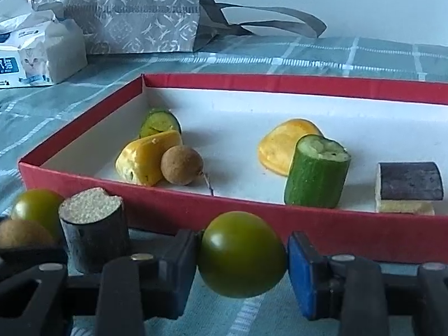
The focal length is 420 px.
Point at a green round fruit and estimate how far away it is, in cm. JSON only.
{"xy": [241, 255], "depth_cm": 13.3}
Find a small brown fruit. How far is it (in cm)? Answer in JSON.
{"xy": [180, 164], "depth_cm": 26.3}
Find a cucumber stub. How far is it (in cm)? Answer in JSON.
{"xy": [317, 172], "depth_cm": 23.4}
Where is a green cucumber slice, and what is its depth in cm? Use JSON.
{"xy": [159, 122], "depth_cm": 30.4}
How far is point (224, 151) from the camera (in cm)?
31.5
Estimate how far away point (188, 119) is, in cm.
37.1
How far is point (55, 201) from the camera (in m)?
0.22
